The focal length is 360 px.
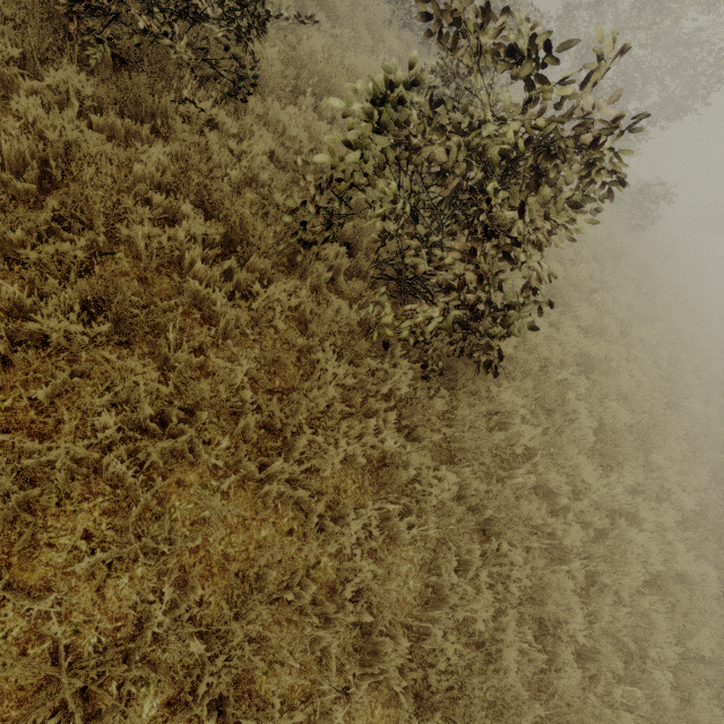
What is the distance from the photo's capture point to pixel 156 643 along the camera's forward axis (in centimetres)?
249

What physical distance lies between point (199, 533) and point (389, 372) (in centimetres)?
251

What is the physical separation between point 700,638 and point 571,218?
6.20 m

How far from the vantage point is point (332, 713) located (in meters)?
2.70

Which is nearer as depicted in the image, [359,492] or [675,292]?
[359,492]

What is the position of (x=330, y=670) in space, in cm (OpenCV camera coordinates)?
(-26, 253, 297)

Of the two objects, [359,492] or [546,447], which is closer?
[359,492]

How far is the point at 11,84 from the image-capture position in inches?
140

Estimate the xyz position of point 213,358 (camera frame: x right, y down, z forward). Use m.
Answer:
(-1.35, -0.04, 3.28)

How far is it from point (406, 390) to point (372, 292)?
1667 mm

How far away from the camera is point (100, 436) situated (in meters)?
2.45

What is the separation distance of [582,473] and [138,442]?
19.0ft

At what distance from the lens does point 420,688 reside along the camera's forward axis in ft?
10.9

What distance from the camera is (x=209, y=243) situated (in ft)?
13.2

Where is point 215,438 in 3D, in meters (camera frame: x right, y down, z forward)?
(-1.33, 0.70, 3.30)

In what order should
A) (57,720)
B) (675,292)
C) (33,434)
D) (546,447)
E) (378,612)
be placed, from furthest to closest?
(675,292) → (546,447) → (378,612) → (33,434) → (57,720)

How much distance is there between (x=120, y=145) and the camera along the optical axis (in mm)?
4129

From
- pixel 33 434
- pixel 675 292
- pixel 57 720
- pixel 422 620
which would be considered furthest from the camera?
pixel 675 292

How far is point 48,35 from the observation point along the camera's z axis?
12.5ft

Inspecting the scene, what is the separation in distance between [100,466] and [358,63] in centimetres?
876

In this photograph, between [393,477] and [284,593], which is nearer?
[284,593]

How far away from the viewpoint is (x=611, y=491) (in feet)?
20.1

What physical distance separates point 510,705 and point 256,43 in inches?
354
